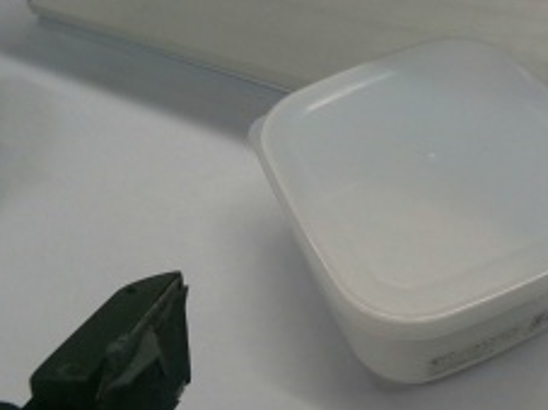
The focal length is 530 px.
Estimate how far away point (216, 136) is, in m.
0.312
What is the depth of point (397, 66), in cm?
22.3
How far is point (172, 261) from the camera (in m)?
0.265
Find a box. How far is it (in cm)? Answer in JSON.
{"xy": [445, 191], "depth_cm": 18.3}
